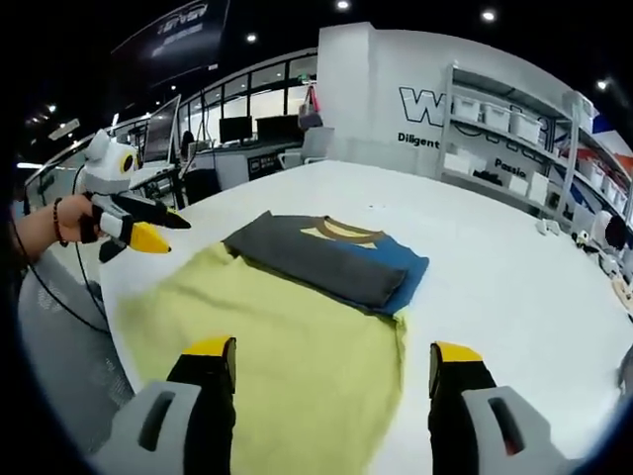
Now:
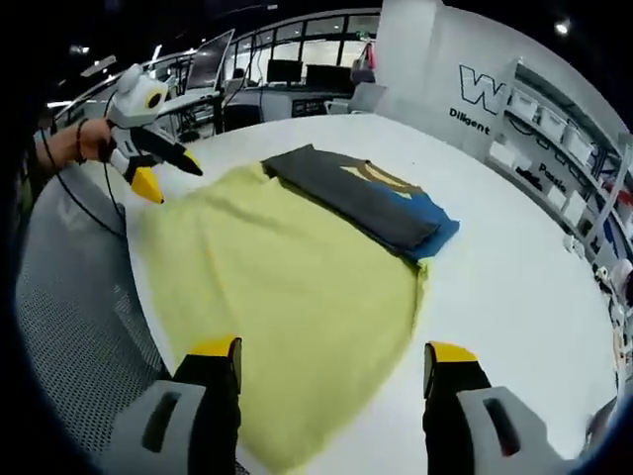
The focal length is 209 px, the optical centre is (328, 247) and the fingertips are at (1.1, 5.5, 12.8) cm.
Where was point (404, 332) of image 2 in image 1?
[392, 389]
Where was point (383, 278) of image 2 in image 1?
[361, 342]
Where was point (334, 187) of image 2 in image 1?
[297, 256]
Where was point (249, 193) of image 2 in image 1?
[217, 278]
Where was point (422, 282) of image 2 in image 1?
[401, 335]
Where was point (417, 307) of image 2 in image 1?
[401, 360]
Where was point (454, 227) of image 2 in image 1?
[424, 264]
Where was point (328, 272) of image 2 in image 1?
[307, 349]
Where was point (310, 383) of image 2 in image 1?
[314, 454]
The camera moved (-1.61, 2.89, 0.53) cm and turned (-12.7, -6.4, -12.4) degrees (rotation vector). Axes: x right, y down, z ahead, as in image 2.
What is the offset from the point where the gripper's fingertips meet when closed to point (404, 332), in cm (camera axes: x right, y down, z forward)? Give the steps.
Match in image 1: (392, 389)
Lens distortion: too large to triangulate
Depth ≈ 17.0 cm
Right of the camera ≈ 6.8 cm
Down from the camera ≈ 7.8 cm
Offset = (right, down, depth) - fingertips = (6.8, 7.8, 17.0) - (1.1, 5.5, 12.8) = (5.7, 2.3, 4.2) cm
Between the fingers? no
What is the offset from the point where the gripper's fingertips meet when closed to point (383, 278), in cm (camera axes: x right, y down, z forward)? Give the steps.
Match in image 1: (361, 342)
Lens distortion: too large to triangulate
Depth ≈ 21.2 cm
Right of the camera ≈ 5.7 cm
Down from the camera ≈ 3.3 cm
Offset = (right, down, depth) - fingertips = (5.7, 3.3, 21.2) - (1.1, 5.5, 12.8) = (4.6, -2.2, 8.4) cm
Between the fingers? no
